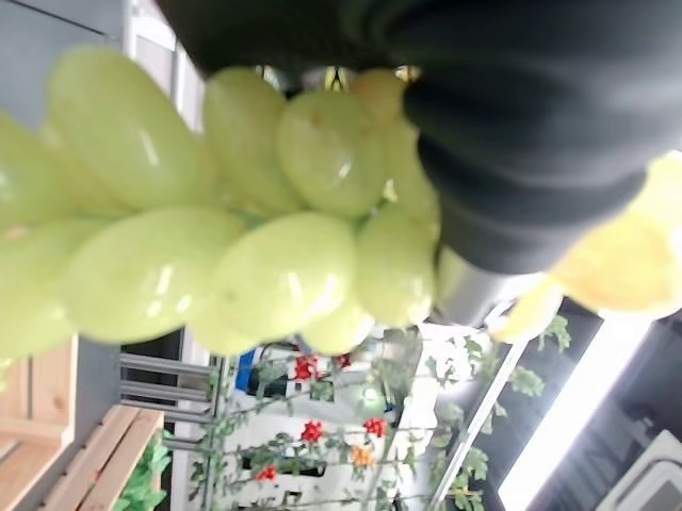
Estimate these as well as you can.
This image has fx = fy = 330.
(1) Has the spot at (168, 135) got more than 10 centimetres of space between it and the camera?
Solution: No.
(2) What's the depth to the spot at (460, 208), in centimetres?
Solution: Roughly 6.9 centimetres.
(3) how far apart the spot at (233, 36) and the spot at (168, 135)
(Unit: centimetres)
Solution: 2.9 centimetres
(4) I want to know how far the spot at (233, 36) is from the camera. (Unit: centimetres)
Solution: Maybe 7.9 centimetres.
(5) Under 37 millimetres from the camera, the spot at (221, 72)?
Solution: No.
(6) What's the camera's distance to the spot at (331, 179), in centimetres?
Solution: It's roughly 7.7 centimetres from the lens.
